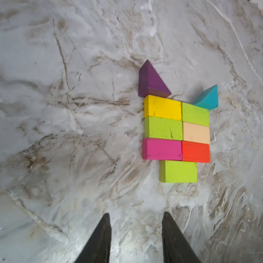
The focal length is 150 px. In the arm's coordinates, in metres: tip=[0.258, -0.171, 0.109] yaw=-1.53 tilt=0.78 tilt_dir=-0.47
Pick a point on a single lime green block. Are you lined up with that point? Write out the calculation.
Single lime green block: pixel (179, 171)
Where the gripper would land, going straight down: (102, 195)
Offset right in the image ≈ 0.108 m
Offset up in the image ≈ 0.026 m
Image right, in the arm's axes = (cos(yaw), sin(yaw)) = (cos(-1.53), sin(-1.53)) = (0.041, -0.999)
Image up, in the arm's axes = (-sin(yaw), cos(yaw)) = (0.999, 0.041)
Move = offset right × image right + offset up × image up = 0.108 × (0.041, -0.999) + 0.026 × (0.999, 0.041) = (0.030, -0.107) m
New position = tip + move = (0.258, -0.171) + (0.030, -0.107) = (0.288, -0.278) m
Distance to move = √(0.030² + (-0.107)²) = 0.111 m
Lined up (within 0.02 m)? 0.111 ≥ 0.02, so no
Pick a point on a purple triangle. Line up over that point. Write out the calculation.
Purple triangle: pixel (150, 79)
Where the gripper would land, going straight down: (102, 195)
Offset right in the image ≈ 0.054 m
Offset up in the image ≈ 0.141 m
Image right, in the arm's axes = (cos(yaw), sin(yaw)) = (cos(-1.53), sin(-1.53)) = (0.041, -0.999)
Image up, in the arm's axes = (-sin(yaw), cos(yaw)) = (0.999, 0.041)
Move = offset right × image right + offset up × image up = 0.054 × (0.041, -0.999) + 0.141 × (0.999, 0.041) = (0.143, -0.048) m
New position = tip + move = (0.258, -0.171) + (0.143, -0.048) = (0.401, -0.219) m
Distance to move = √(0.143² + (-0.048)²) = 0.151 m
Lined up before the move (within 0.02 m)? 0.151 ≥ 0.02, so no
